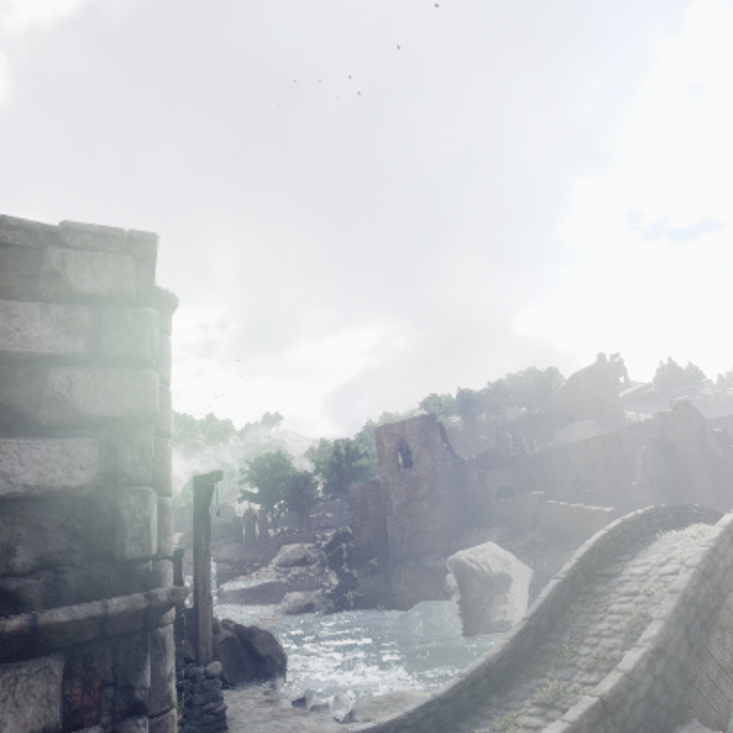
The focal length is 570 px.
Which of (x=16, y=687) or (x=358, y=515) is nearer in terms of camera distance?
(x=16, y=687)

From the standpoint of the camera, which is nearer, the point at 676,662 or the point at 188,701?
the point at 676,662

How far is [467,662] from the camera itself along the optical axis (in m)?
24.8

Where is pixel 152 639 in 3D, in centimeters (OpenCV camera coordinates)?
(-205, 262, 611)

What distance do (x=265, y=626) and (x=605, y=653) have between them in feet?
102

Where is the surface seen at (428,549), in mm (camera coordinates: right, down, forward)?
(5387, 14990, 49600)

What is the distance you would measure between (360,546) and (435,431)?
526 inches

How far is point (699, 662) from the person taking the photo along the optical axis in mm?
10880

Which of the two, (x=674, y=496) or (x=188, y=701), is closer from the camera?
(x=188, y=701)

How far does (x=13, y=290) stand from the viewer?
5.86m

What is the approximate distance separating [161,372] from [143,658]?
2.91m

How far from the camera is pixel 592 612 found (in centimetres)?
1373

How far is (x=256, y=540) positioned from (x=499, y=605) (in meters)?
56.2

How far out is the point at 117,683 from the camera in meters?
5.39

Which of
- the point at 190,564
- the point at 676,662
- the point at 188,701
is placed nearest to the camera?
the point at 676,662

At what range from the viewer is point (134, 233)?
21.4 feet

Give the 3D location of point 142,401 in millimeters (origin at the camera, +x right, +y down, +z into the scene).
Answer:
(-2248, 317, 6059)

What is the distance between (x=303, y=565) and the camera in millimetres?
58513

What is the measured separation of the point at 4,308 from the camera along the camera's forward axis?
573 centimetres

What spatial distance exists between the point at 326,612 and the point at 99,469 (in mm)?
39544

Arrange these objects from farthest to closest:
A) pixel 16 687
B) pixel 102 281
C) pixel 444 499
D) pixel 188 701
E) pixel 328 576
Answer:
pixel 328 576 → pixel 444 499 → pixel 188 701 → pixel 102 281 → pixel 16 687

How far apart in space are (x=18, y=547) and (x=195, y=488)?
769 centimetres

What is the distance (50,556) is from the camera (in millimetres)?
5428
